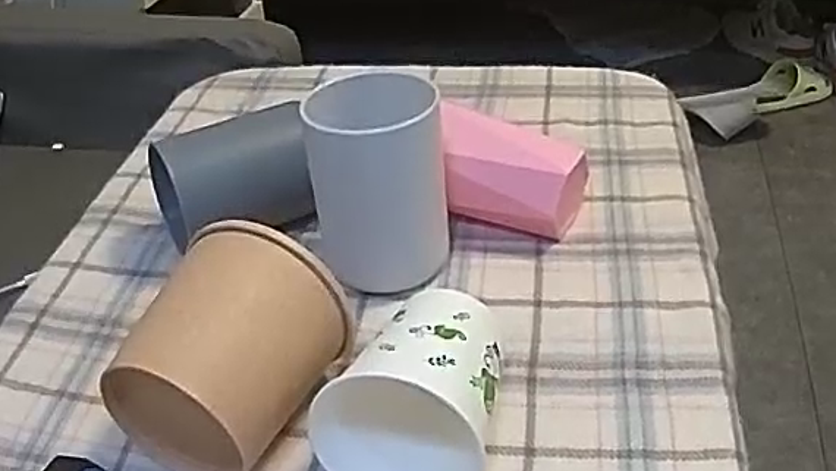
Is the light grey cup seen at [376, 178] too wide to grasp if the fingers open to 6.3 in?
Nope.
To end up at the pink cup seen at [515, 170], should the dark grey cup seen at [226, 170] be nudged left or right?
Right.
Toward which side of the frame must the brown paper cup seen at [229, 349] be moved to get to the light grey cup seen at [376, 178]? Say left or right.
Right.
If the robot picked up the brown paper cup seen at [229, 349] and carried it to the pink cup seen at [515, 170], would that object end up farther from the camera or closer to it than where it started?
Farther.
